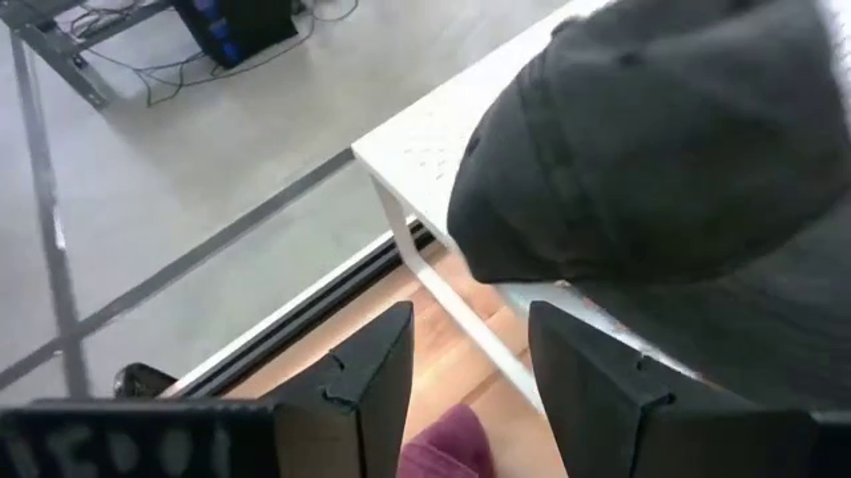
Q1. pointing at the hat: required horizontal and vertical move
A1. Move 7.0 centimetres to the right and 2.5 centimetres up to align with the hat.

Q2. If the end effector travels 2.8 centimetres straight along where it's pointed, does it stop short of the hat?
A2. yes

